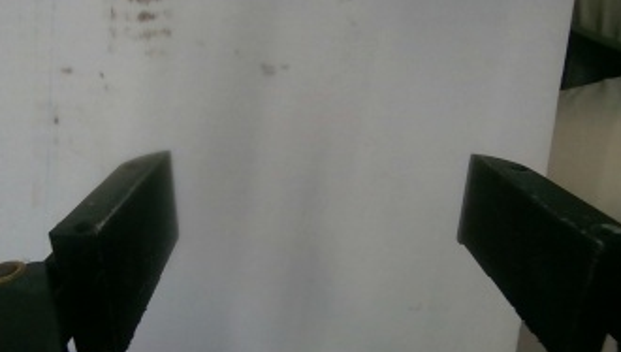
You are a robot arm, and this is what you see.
1. 140 millimeters: is pixel (461, 300) farther than that from the camera?
(A) No
(B) Yes
(B) Yes
2. How distant is pixel (162, 113) from pixel (17, 168)?
(A) 182 millimeters
(B) 103 millimeters
(B) 103 millimeters
3. Tell me the distance from the viewpoint to pixel (324, 172).
(A) 240 millimeters
(B) 166 millimeters
(A) 240 millimeters
4. Could you estimate how far pixel (311, 64) is from the camera?
(A) 234 millimeters
(B) 361 millimeters
(C) 559 millimeters
(A) 234 millimeters
5. How far does pixel (162, 113) lie from the point of view of this shot?
(A) 239 millimeters
(B) 402 millimeters
(C) 679 millimeters
(D) 141 millimeters
(A) 239 millimeters
6. Work out how far pixel (17, 168) is from the camera's viewpoint.
(A) 422 millimeters
(B) 245 millimeters
(B) 245 millimeters
7. In this photo, does pixel (460, 275) lie less than 550 millimeters from the point the shot was taken from?
(A) No
(B) Yes
(B) Yes
8. Depth to pixel (510, 83), please.
(A) 50 millimeters
(B) 23 millimeters
(C) 108 millimeters
(D) 232 millimeters
(D) 232 millimeters
